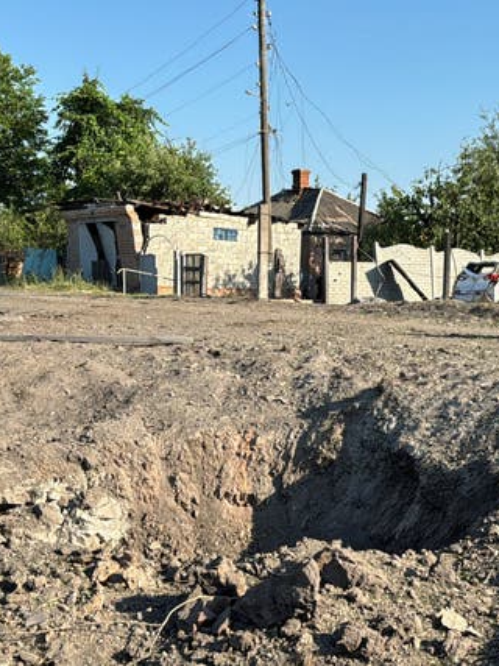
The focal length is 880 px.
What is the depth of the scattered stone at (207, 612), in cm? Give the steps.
Endpoints: (175, 615), (227, 615)
Physical size ≈ 22.6 cm
Size in the image = 227 - 175 = 52 px
Distance = focal length * physical size / size in the image = 880 * 22.6 / 52 = 382.5 cm
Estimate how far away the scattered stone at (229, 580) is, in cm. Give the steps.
Endpoints: (217, 563), (246, 592)
Physical size ≈ 18.8 cm
Size in the image = sqrt((246 - 217)^2 + (592 - 563)^2) = 41 px
Distance = focal length * physical size / size in the image = 880 * 18.8 / 41 = 403.5 cm
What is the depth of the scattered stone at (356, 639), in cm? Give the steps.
Endpoints: (334, 642), (385, 642)
Physical size ≈ 20.1 cm
Size in the image = 385 - 334 = 51 px
Distance = focal length * physical size / size in the image = 880 * 20.1 / 51 = 346.8 cm
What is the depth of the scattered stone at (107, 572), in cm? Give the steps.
Endpoints: (90, 572), (127, 572)
Physical size ≈ 18.9 cm
Size in the image = 127 - 90 = 37 px
Distance = focal length * physical size / size in the image = 880 * 18.9 / 37 = 449.5 cm
